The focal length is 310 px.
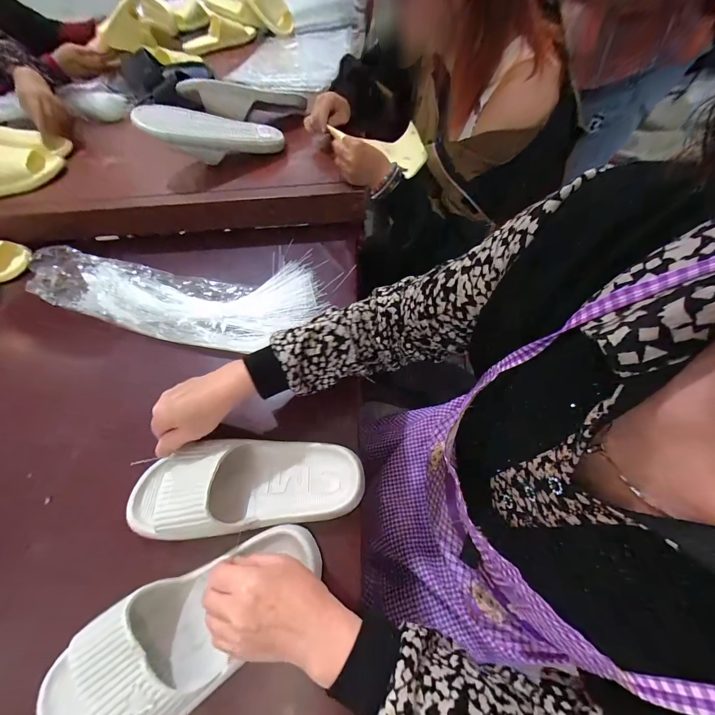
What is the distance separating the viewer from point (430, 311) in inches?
12.55

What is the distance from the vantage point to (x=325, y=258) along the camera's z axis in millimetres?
612

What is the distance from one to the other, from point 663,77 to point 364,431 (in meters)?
1.149

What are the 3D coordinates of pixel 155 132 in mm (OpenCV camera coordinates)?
(-377, -420, 587)

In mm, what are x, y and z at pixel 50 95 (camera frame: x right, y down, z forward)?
(-709, -604, 724)

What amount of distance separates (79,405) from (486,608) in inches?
26.61

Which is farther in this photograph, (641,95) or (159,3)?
(159,3)

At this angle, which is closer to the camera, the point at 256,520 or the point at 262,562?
the point at 262,562

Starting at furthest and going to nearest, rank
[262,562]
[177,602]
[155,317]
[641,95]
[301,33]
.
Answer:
[301,33] > [641,95] > [155,317] > [177,602] > [262,562]

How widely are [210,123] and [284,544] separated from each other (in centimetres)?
74.8

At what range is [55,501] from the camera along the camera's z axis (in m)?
0.433

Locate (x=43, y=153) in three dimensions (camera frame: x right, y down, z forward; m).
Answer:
(-0.697, -0.454, 0.698)

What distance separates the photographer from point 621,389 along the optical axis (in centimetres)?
15.4

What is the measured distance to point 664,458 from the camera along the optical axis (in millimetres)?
155

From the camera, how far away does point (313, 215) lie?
0.626 metres

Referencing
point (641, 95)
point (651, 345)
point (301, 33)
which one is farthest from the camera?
point (301, 33)

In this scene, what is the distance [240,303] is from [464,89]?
2.093ft

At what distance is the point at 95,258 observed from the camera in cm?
57.5

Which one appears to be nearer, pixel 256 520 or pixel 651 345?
pixel 651 345

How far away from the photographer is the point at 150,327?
535 mm

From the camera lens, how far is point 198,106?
69.6 centimetres

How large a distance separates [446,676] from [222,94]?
1003mm

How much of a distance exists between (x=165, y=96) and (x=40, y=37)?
0.576 meters
